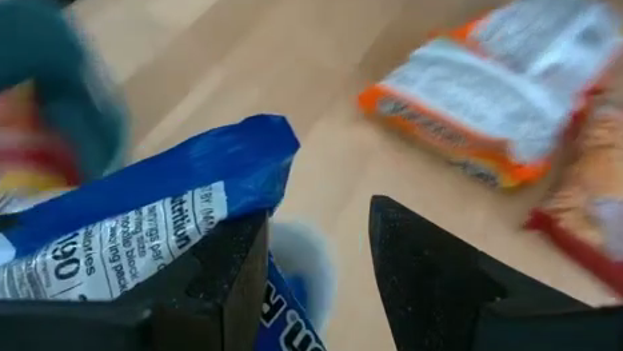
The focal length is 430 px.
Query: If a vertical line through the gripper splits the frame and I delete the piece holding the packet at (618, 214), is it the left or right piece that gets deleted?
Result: right
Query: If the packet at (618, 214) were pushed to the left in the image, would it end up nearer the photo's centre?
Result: yes
